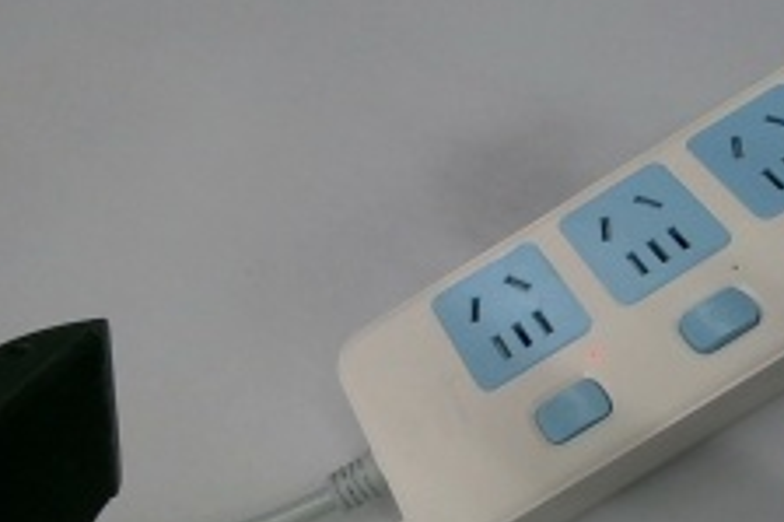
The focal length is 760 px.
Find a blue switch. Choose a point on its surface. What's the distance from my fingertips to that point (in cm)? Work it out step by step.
Where the fingertips would meet: at (461, 345), depth ≈ 11.2 cm
Blue switch: at (726, 317), depth ≈ 18.1 cm
Forward = object depth - fingertip depth = 18.1 - 11.2 = 6.9 cm
Right of the fingertips ≈ 6.9 cm
Down from the fingertips ≈ -0.2 cm
Distance = √(forward² + right² + down²) = √(6.9² + 6.9² + (-0.2)²) = 9.8 cm
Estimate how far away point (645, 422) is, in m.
0.179
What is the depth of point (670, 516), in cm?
19.4
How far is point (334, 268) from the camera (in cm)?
27.1
